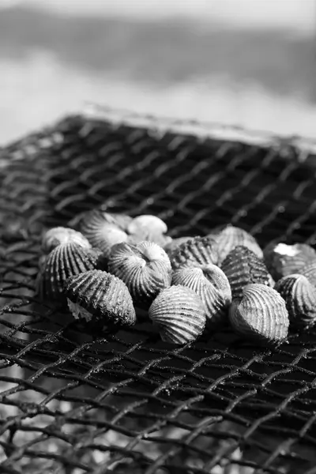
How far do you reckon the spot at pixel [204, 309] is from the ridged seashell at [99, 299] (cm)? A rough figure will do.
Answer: 6 cm
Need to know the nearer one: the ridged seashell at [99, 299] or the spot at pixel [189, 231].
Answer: the ridged seashell at [99, 299]
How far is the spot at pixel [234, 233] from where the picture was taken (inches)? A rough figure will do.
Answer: 25 in
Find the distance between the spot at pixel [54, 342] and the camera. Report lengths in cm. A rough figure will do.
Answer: 54 cm
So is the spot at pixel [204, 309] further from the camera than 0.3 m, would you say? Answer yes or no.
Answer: yes
